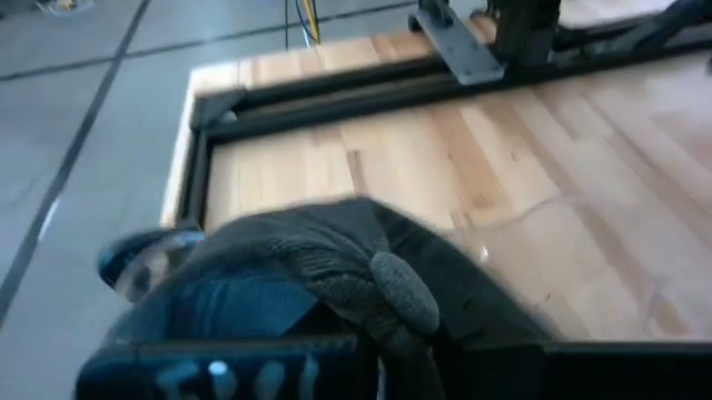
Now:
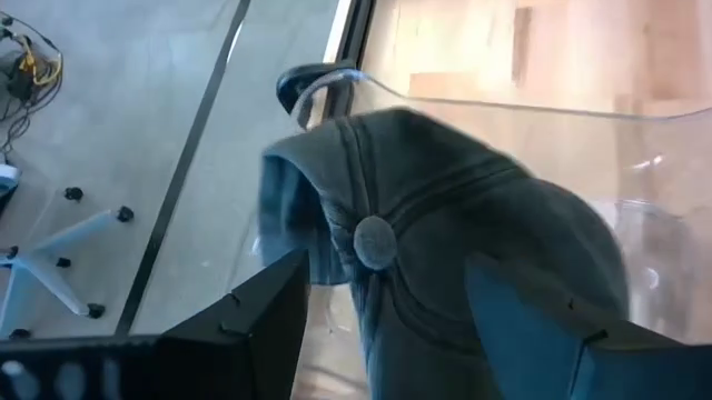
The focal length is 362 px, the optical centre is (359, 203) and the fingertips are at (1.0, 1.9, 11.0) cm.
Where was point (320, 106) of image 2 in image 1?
[161, 273]
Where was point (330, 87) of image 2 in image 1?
[170, 255]
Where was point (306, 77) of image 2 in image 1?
[137, 246]
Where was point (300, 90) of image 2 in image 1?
[130, 260]
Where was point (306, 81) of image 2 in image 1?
[137, 249]
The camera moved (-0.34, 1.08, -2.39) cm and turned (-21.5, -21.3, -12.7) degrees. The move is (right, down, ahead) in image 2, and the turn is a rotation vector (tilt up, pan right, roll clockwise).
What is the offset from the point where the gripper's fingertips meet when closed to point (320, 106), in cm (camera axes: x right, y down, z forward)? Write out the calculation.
Same point in image 1: (161, 273)
Lens distortion: small
Corrected for the turn = (161, 273) rotated by (21.5, 21.3, 12.7) degrees = (316, 108)
Parallax in x = 316 - 320 = -4 px, too small to triangulate
Estimated depth ≈ 33.9 cm
Right of the camera = (x - centre x) · depth / focal length = (320 - 359) · 33.9 / 362 = -3.7 cm
Down from the camera = (y - centre y) · depth / focal length = (106 - 203) · 33.9 / 362 = -9.1 cm
From the fingertips = (right, down, depth) - fingertips = (-3.7, -9.1, 33.9) - (1.0, 1.9, 11.0) = (-4.7, -11.0, 22.9) cm
Between the fingers? no
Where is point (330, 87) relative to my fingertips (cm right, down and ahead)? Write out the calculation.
Same point in image 1: (170, 255)
Lens distortion: small
Corrected for the turn = (170, 255) rotated by (21.5, 21.3, 12.7) degrees = (325, 93)
Parallax in y = 93 - 87 = 6 px, too small to triangulate
Estimated depth ≈ 33.9 cm
Right of the camera = (x - centre x) · depth / focal length = (330 - 359) · 33.9 / 362 = -2.7 cm
Down from the camera = (y - centre y) · depth / focal length = (87 - 203) · 33.9 / 362 = -10.9 cm
From the fingertips = (right, down, depth) - fingertips = (-2.7, -10.9, 33.9) - (1.0, 1.9, 11.0) = (-3.7, -12.8, 22.9) cm
Between the fingers? no
